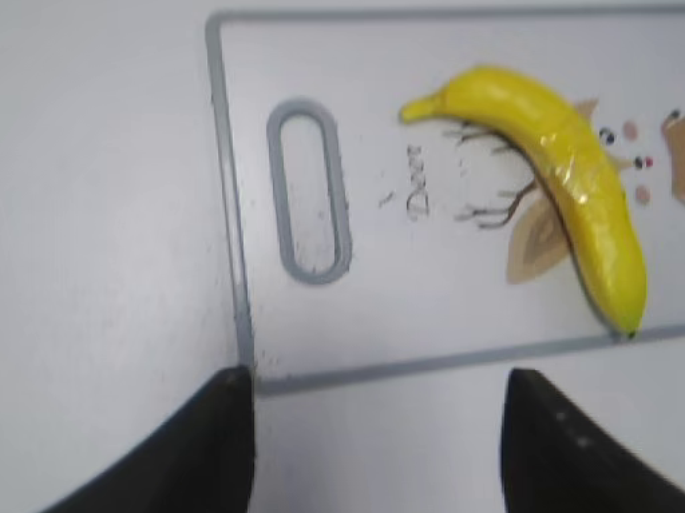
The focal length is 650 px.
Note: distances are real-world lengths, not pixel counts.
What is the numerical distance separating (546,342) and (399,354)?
0.09 metres

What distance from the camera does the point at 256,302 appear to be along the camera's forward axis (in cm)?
35.7

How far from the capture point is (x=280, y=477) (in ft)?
1.17

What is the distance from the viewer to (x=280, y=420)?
359mm

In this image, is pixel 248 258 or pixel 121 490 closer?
pixel 121 490

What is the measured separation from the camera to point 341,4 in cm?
37.6

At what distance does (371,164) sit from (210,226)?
9.5 centimetres

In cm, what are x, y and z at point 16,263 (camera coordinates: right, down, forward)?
(-16.7, 0.4, 34.7)

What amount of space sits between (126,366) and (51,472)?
0.06m

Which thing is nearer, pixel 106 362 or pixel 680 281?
pixel 106 362

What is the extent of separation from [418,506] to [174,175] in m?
0.23

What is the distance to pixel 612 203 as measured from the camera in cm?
35.3

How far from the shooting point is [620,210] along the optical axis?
1.160 feet

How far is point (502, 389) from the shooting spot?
0.38 meters

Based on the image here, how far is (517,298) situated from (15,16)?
0.31 metres

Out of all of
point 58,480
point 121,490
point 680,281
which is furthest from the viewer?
point 680,281

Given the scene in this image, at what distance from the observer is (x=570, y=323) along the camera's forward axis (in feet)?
1.24

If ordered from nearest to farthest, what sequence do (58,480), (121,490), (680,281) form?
(121,490), (58,480), (680,281)

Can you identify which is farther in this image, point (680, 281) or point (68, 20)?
point (680, 281)

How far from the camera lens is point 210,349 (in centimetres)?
35.6

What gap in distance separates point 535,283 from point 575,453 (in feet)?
0.99

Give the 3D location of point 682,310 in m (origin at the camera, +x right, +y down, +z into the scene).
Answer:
(0.204, 0.032, 0.389)

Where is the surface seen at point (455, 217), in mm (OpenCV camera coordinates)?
(65, -23, 374)
